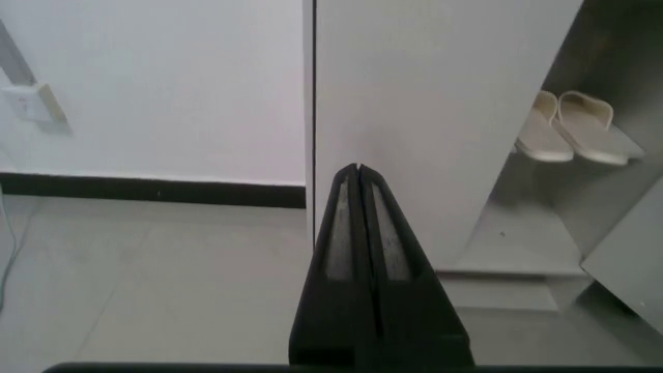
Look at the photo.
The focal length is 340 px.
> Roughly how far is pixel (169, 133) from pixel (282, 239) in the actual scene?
0.307 m
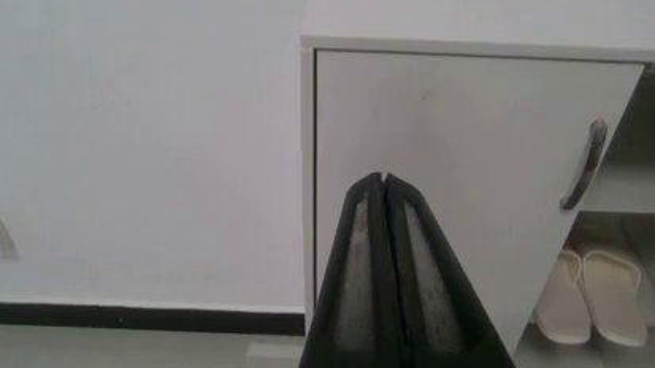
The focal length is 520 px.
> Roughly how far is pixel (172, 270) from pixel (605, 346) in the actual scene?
0.696 m
